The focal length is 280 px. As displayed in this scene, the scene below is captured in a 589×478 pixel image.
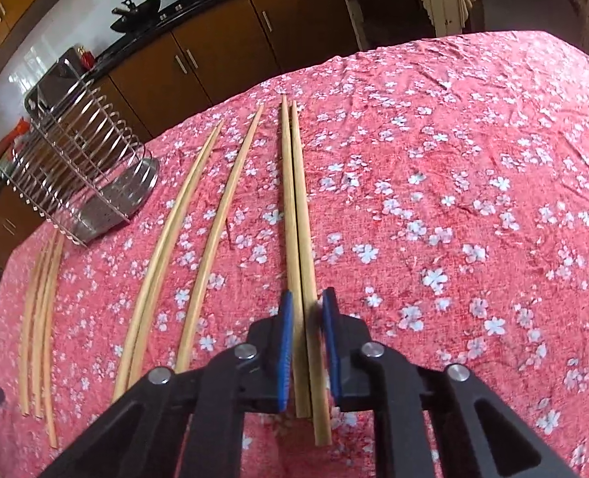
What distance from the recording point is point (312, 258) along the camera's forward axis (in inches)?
5.69

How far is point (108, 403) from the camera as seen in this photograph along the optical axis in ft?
0.436

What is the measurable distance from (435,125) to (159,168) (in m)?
0.244

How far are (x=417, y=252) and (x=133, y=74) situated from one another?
141.2 cm

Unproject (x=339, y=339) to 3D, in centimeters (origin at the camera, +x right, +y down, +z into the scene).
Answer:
(1.5, 3.3, 8.8)

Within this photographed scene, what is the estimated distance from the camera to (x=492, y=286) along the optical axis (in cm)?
10.4

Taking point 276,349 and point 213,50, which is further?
point 213,50

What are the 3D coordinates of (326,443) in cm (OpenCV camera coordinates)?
(1.2, 8.5, 9.3)

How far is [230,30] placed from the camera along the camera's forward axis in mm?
955

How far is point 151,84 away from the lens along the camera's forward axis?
105.2 cm

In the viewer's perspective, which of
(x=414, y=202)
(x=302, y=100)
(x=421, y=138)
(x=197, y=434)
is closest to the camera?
(x=197, y=434)

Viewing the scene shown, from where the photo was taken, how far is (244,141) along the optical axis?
0.728 ft

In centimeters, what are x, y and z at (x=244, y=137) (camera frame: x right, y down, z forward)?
(-4.5, -9.1, 23.9)

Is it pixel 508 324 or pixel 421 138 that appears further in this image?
pixel 421 138

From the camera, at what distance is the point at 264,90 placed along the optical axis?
0.284 meters

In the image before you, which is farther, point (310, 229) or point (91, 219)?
point (91, 219)

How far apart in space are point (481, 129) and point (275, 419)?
22.0 cm

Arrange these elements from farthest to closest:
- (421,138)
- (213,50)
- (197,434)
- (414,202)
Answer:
(213,50)
(421,138)
(414,202)
(197,434)

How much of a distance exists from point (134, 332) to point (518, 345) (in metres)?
0.212

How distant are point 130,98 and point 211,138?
1241 millimetres

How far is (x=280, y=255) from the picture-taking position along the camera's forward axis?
0.154 m

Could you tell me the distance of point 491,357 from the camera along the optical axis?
89 millimetres

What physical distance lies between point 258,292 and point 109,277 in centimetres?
14.8
